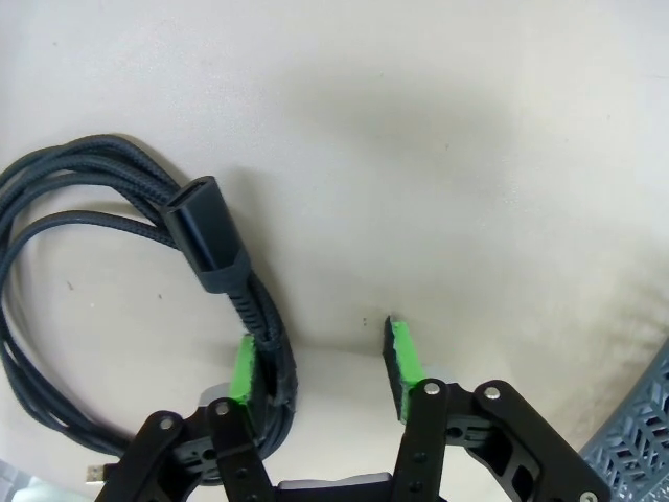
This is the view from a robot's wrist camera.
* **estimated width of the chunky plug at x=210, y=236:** 17 mm
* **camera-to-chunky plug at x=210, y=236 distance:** 100 mm
